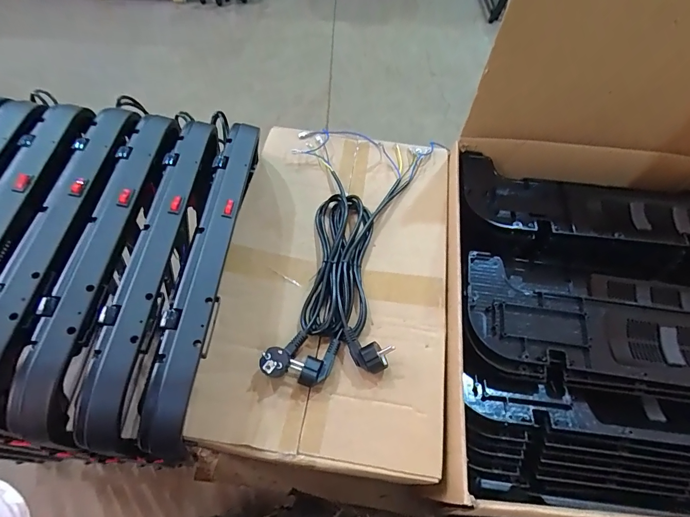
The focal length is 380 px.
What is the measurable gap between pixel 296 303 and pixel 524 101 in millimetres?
501

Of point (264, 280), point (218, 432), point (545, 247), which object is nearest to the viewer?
point (218, 432)

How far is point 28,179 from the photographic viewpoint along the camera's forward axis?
50.9 cm

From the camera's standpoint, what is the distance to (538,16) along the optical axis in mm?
513

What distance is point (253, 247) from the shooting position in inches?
23.59

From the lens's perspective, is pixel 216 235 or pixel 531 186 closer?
pixel 216 235

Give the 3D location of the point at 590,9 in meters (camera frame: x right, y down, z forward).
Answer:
(0.333, -0.338, 0.509)

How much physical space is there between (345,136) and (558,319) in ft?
1.560

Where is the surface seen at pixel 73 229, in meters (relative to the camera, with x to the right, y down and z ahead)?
(-0.342, -0.037, 0.474)

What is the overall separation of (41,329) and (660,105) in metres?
0.912

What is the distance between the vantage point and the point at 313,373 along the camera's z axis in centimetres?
47.0

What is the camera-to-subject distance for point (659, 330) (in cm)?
56.6

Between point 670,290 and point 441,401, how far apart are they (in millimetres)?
480

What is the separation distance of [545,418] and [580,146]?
48.2 cm

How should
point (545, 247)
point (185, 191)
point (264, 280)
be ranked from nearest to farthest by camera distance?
point (185, 191) → point (264, 280) → point (545, 247)

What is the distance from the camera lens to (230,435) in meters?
0.446

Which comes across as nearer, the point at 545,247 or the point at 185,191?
the point at 185,191

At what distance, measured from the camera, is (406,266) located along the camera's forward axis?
22.87 inches

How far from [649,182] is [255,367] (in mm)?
789

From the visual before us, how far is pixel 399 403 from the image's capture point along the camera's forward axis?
475 mm

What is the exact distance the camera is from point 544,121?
2.151 ft

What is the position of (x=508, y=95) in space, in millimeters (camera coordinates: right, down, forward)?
(268, -267, 617)

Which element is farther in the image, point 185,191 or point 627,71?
point 627,71
